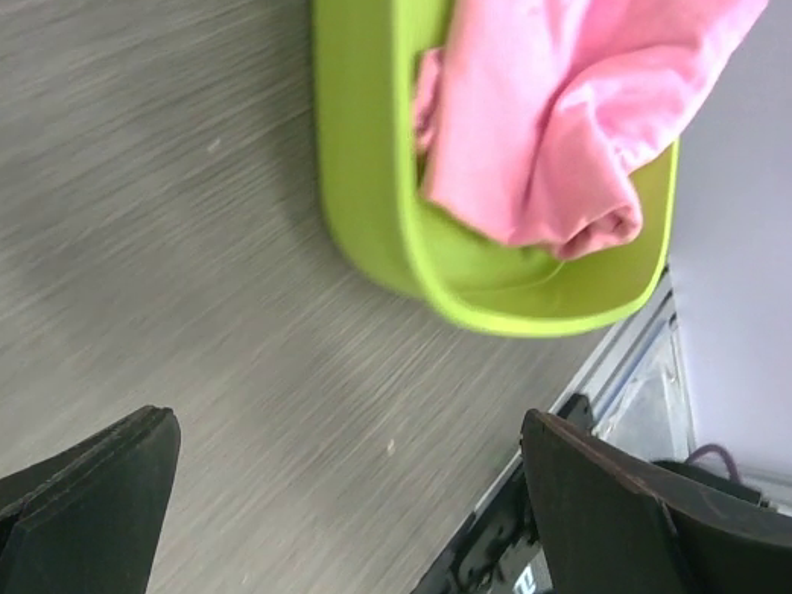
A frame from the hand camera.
[request] Does the pink cloth at (564, 82) lie left or right of the jaws?
[reply] right
[request] What's the camera's distance to the pink cloth at (564, 82)?
[reply] around 15.4 inches
